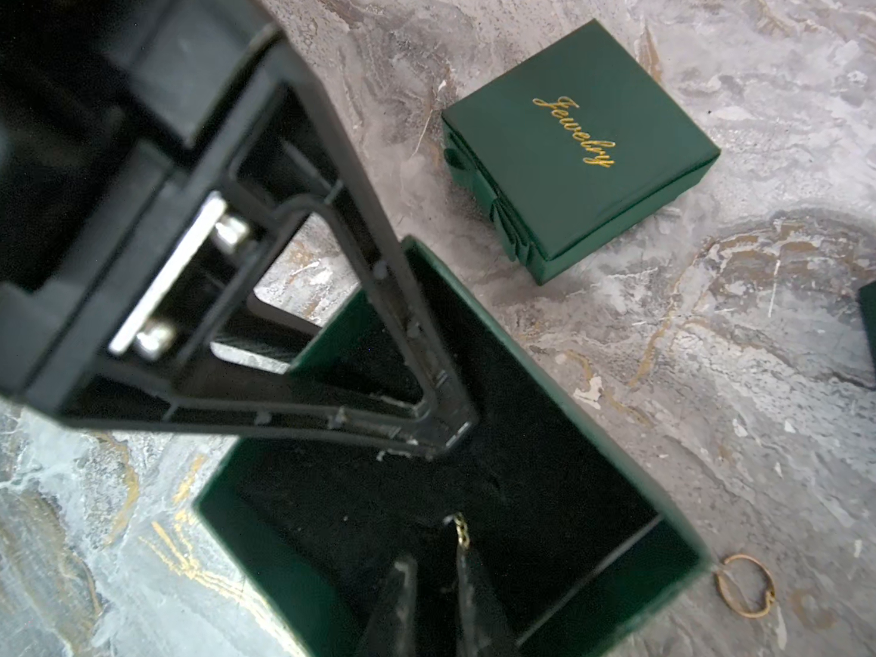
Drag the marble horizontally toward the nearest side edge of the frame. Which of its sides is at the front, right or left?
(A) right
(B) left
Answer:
A
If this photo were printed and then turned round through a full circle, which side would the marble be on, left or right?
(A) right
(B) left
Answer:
A
